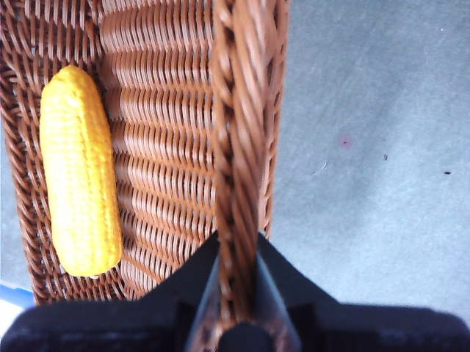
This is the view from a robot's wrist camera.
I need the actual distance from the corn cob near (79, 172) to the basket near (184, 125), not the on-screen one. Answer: about 0.079 m
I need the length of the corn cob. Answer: about 0.141 m
